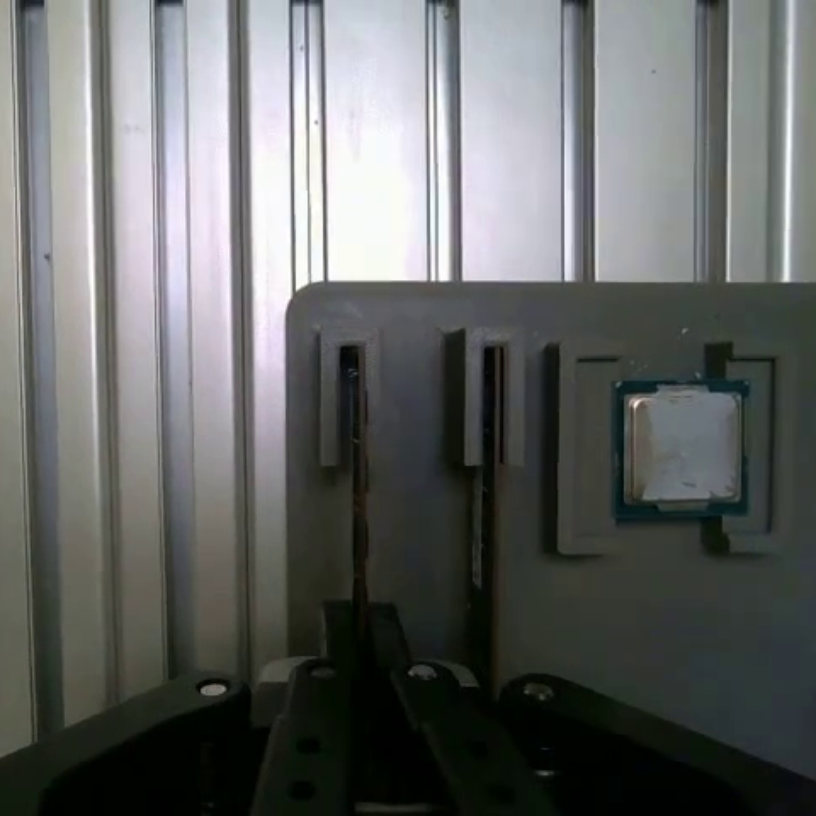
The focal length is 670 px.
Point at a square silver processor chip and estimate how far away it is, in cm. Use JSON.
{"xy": [685, 429], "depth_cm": 17.6}
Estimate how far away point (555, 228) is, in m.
0.194
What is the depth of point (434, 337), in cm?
18.5
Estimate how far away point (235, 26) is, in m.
0.192
